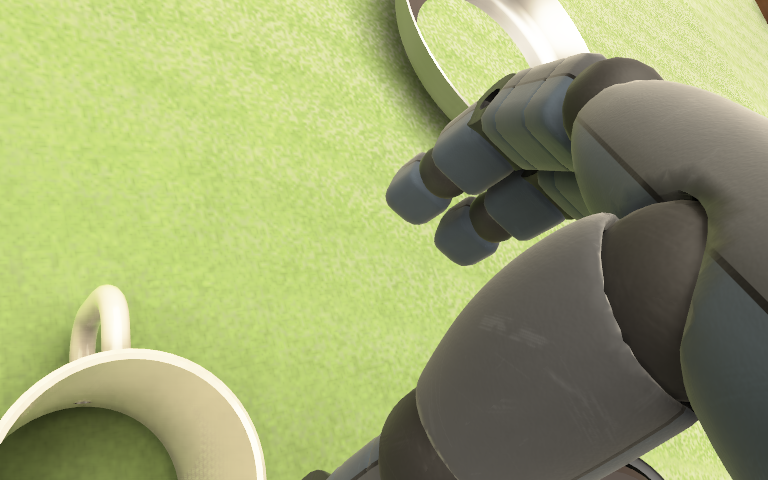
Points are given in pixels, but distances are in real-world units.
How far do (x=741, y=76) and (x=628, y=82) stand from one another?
1188mm

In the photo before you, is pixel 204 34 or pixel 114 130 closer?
pixel 114 130

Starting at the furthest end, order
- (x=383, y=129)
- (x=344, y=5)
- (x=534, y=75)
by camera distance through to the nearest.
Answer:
(x=344, y=5) → (x=383, y=129) → (x=534, y=75)

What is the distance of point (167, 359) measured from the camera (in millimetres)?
248

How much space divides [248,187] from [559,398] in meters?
0.35

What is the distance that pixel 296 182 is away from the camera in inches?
16.81

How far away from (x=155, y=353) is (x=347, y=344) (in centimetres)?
16.8

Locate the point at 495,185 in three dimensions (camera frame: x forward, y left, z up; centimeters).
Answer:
(16.9, -2.9, 1.4)

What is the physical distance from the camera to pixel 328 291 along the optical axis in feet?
1.34

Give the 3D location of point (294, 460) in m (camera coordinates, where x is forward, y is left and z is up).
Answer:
(0.349, 0.048, -0.119)

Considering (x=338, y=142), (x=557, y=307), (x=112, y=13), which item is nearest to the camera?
(x=557, y=307)

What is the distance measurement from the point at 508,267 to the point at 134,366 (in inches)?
8.19

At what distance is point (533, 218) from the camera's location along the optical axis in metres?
0.16

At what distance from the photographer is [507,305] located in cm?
7.7

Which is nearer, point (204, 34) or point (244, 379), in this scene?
point (244, 379)

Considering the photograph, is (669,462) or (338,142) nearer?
(338,142)

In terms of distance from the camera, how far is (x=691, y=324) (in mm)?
63

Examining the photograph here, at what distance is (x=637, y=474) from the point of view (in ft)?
1.19

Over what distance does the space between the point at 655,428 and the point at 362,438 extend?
32.6 cm

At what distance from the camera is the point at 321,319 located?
396 mm

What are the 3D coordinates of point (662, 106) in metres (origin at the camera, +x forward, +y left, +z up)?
(0.088, -0.038, 0.018)

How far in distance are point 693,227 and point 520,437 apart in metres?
0.03

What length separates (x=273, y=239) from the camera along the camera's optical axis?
398 millimetres
